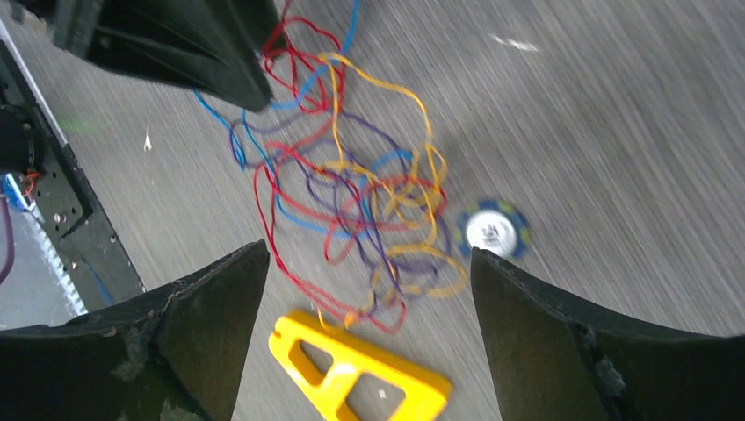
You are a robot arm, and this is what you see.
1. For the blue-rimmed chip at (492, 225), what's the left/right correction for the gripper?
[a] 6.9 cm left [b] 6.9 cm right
[b]
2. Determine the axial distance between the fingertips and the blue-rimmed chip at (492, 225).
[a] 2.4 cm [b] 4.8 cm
[b]
